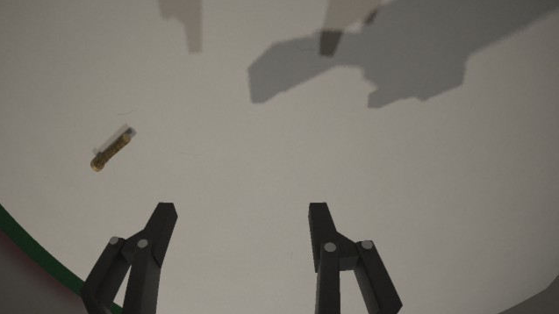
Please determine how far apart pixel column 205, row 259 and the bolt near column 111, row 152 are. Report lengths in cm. The distance is about 16.5 centimetres.
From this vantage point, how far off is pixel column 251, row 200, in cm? Pixel column 251, row 200 sits about 22.4 centimetres away.
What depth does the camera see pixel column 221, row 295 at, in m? Roughly 0.348 metres.
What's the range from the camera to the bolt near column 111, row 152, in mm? Depth: 186 millimetres.
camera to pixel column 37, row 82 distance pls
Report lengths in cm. 15.6 centimetres.
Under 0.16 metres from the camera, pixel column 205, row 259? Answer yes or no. no
